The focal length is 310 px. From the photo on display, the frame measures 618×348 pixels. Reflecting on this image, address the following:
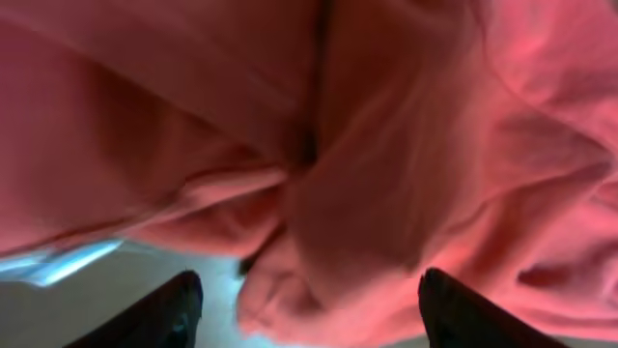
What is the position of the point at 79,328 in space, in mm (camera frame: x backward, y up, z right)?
(-132, -66, -99)

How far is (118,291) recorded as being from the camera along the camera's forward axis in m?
0.131

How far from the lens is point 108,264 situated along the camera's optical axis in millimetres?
126

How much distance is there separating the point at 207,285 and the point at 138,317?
7.6cm

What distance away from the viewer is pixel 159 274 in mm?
131

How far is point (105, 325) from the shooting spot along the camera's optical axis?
6.1cm

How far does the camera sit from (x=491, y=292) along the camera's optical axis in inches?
5.65

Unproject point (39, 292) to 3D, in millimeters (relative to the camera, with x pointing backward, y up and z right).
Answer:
(-124, -47, -109)

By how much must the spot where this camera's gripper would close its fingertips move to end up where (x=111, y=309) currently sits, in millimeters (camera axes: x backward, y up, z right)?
(-37, -24, -85)

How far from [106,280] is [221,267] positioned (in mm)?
47

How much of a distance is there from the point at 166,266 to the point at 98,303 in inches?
1.30

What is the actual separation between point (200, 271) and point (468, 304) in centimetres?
10.5

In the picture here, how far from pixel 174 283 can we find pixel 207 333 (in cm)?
7.9

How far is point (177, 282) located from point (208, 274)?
2.20 inches

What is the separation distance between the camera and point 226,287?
0.139 metres

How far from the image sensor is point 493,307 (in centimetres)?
6.7

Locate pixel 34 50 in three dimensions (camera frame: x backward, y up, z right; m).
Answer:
(-0.093, 0.037, -0.084)

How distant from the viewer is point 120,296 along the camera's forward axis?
0.132 m

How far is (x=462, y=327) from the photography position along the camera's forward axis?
72 millimetres
